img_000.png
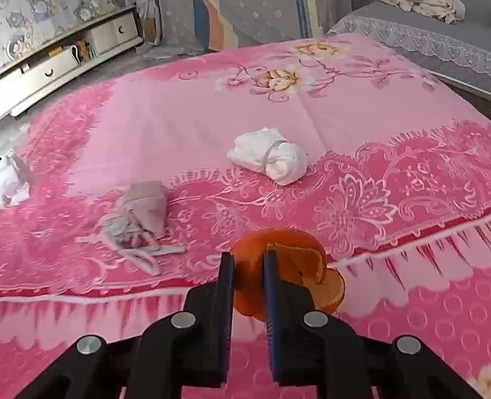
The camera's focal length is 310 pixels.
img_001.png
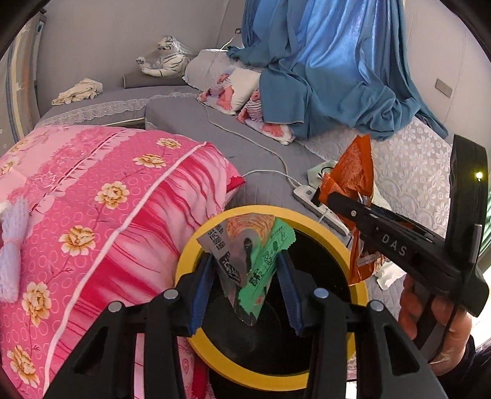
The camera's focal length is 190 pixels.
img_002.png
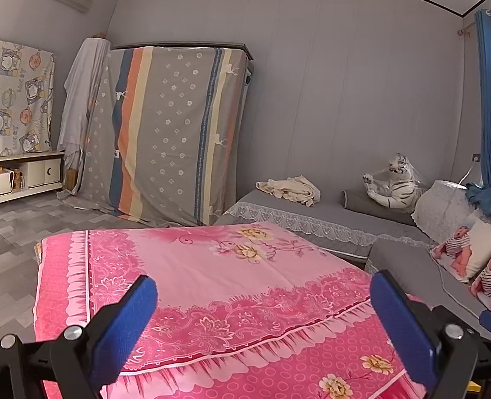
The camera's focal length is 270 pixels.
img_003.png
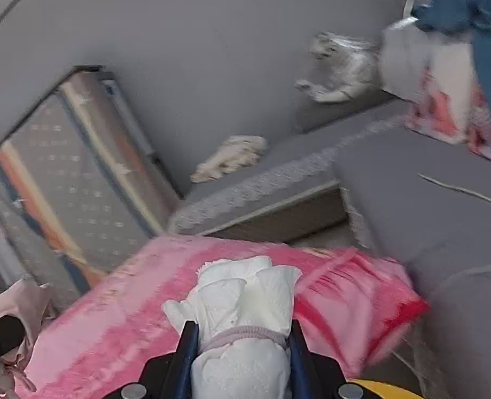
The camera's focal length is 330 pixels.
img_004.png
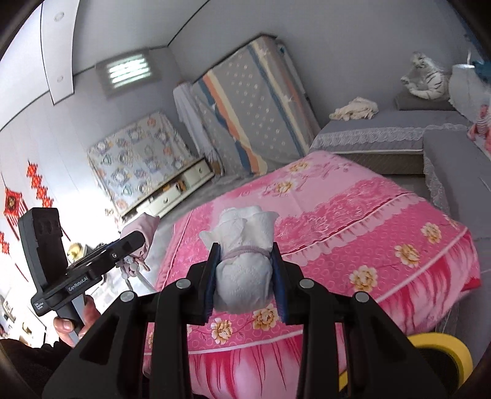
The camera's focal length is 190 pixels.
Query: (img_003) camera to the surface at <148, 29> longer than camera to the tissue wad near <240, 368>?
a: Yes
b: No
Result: a
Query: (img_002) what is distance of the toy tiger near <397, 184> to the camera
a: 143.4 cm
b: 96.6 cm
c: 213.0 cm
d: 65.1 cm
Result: c
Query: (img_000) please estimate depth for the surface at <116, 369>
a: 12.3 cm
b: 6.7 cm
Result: b
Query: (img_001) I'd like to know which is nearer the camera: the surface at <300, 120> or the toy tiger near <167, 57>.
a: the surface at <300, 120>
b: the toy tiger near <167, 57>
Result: a
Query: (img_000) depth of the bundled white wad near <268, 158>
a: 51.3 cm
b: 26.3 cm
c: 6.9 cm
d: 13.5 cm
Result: b
